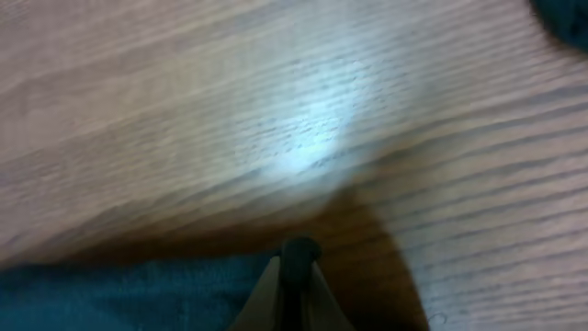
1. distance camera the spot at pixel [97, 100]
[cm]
It's about 19.7 cm away.
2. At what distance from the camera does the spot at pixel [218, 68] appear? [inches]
About 6.9 in.
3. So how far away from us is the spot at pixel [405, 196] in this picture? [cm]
Approximately 16.1 cm.
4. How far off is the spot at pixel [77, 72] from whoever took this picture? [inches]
Depth: 7.8 in.
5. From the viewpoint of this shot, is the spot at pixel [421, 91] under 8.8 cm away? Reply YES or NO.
NO
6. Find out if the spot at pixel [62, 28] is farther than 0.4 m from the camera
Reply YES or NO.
NO
